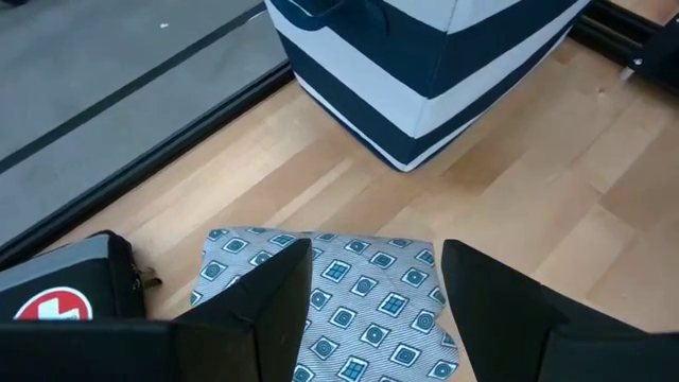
[request] In the image, to point at the grey-blue patterned cloth seen at (366,312), up or down for the end effector?
[reply] down
[request] How far is it, along the gripper's heading, from the fingertips to the grey-blue patterned cloth seen at (366,312) in cm? Digits only.
[reply] 13.7
